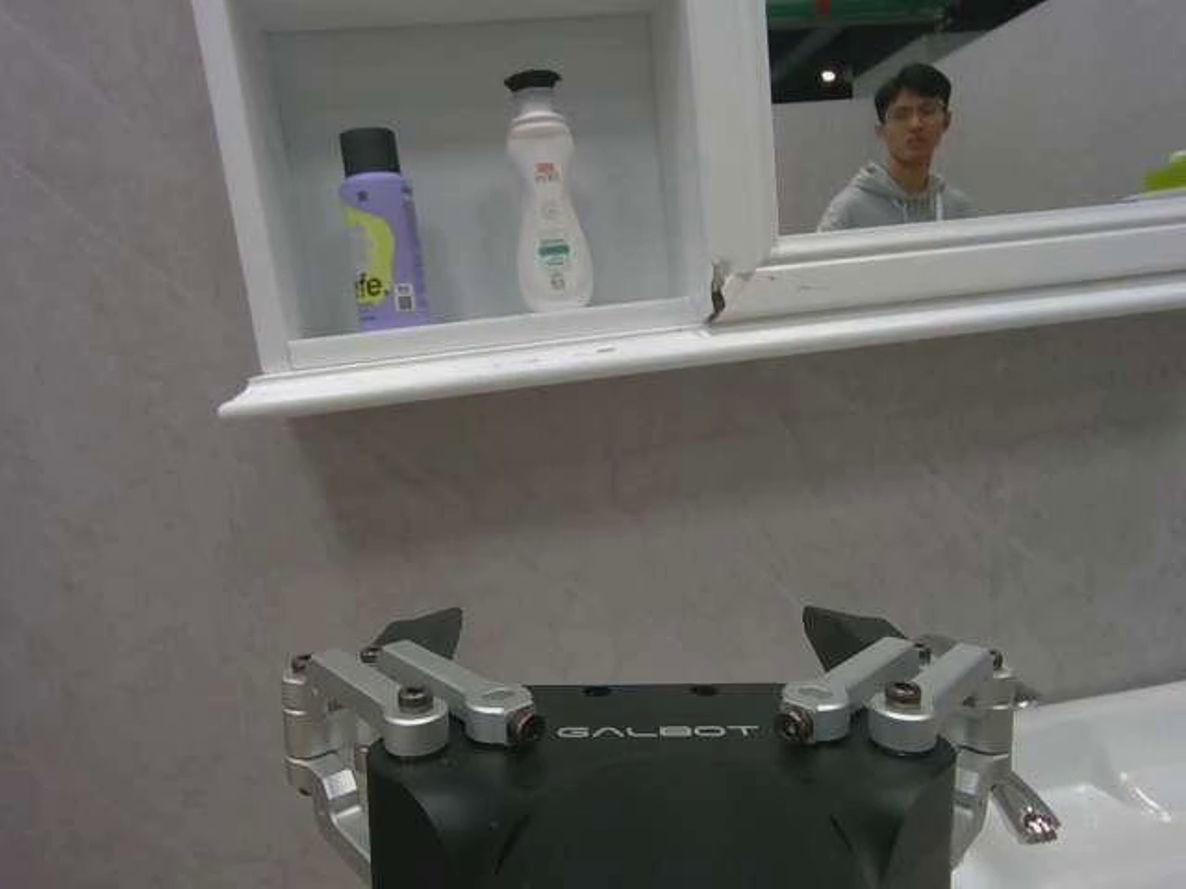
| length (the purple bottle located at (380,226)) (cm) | 12.0 |
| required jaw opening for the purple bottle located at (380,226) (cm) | 3.7 |
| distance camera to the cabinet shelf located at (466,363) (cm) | 44.4 |
